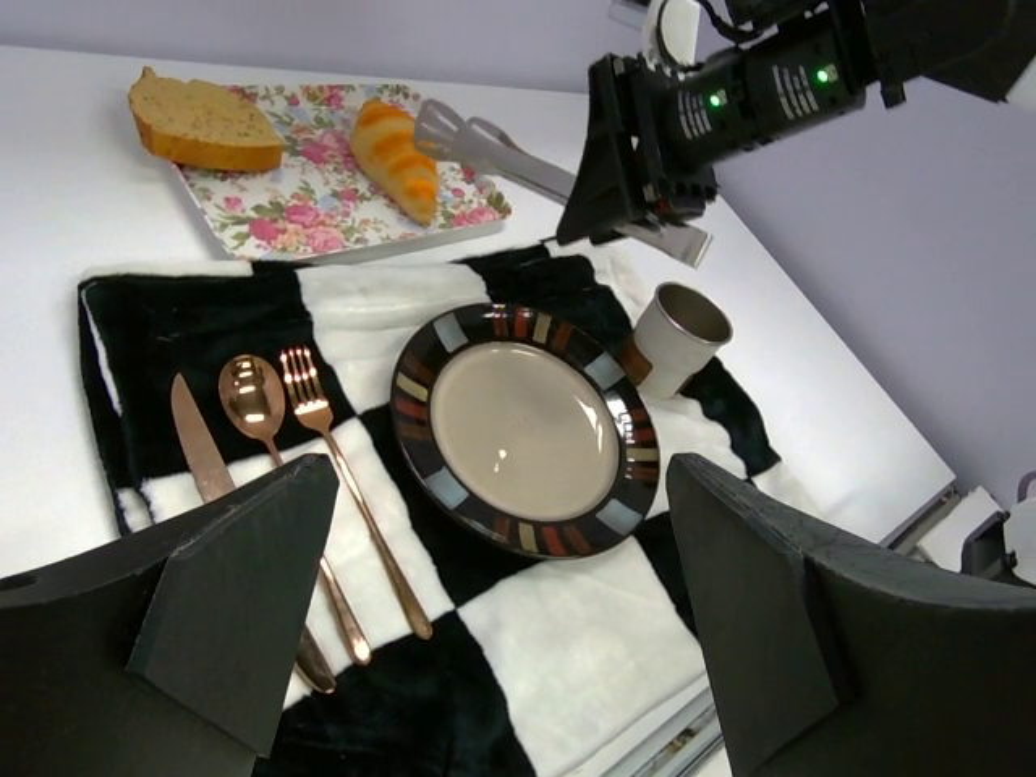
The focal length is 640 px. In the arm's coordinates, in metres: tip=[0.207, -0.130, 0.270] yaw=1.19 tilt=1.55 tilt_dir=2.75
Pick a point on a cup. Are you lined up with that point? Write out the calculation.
Cup: at (682, 331)
Going straight down, the gripper lands at: (318, 699)
Gap right in the image ≈ 0.227 m
Gap up in the image ≈ 0.283 m
Image right, in the arm's axes = (cos(yaw), sin(yaw)) = (cos(1.19), sin(1.19)) = (0.372, 0.928)
Image up, in the arm's axes = (-sin(yaw), cos(yaw)) = (-0.928, 0.372)
Move = gap right × image right + gap up × image up = 0.227 × (0.372, 0.928) + 0.283 × (-0.928, 0.372) = (-0.178, 0.316) m
Goal = tip + move = (0.207, -0.130) + (-0.178, 0.316) = (0.029, 0.186) m
Distance to move = √((-0.178)² + 0.316²) = 0.363 m
Lined up (within 0.02 m)? 0.363 ≥ 0.02, so no
